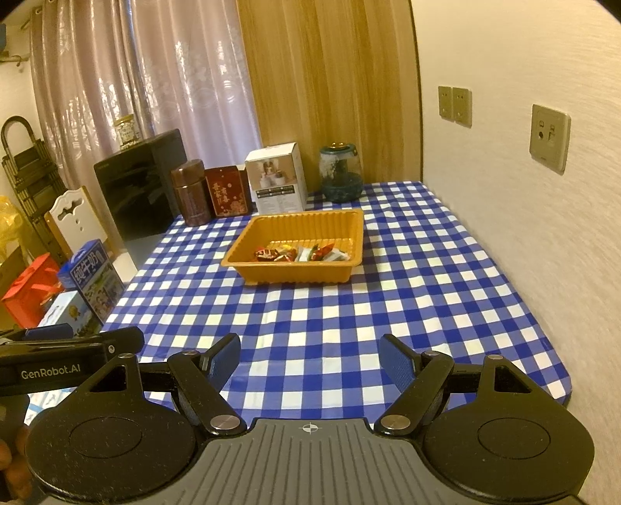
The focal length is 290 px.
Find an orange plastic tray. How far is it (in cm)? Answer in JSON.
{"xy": [236, 253], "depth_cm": 59.4}
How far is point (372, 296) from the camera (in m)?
0.500
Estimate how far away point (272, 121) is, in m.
0.797
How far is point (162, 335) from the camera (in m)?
0.476
